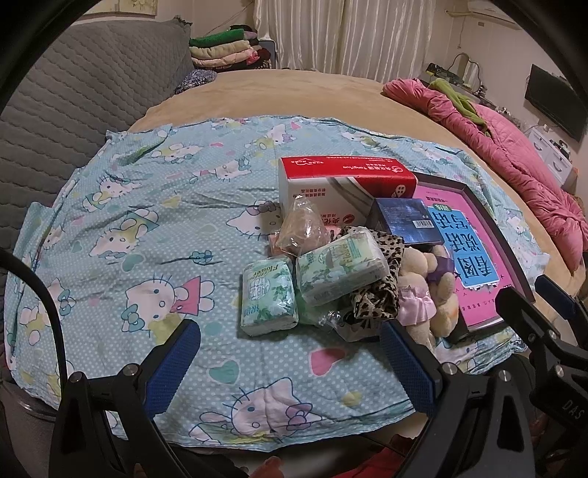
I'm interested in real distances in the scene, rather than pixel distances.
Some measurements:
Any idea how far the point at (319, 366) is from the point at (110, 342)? I get 23.0 centimeters.
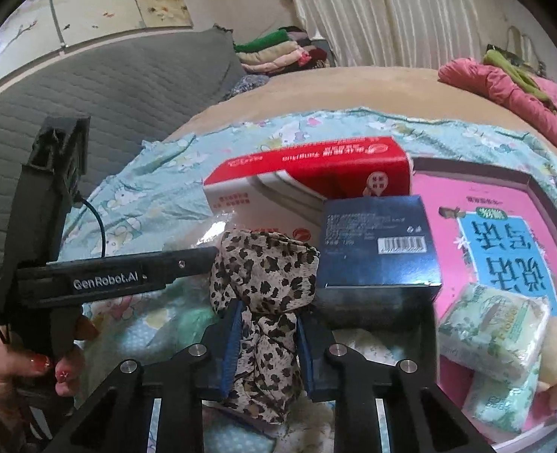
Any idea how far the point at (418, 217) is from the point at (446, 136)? I get 35.5 centimeters.
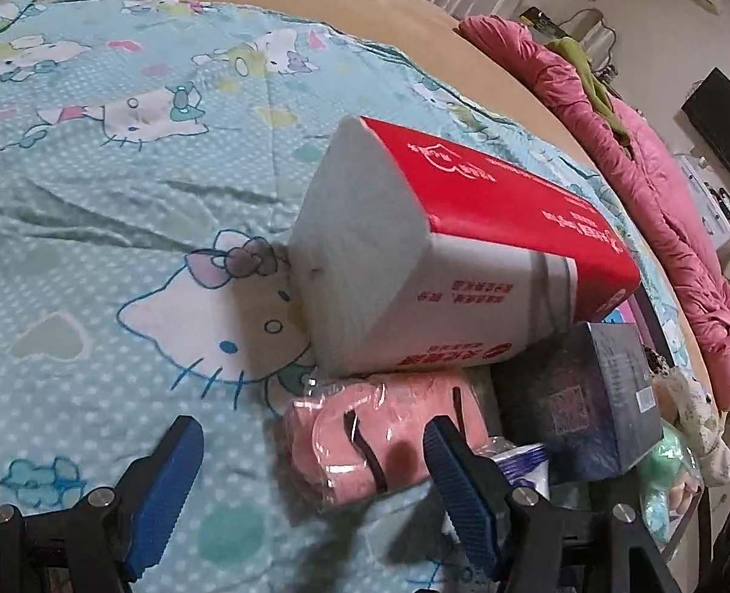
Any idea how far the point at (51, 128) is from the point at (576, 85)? I get 113.3 centimeters.
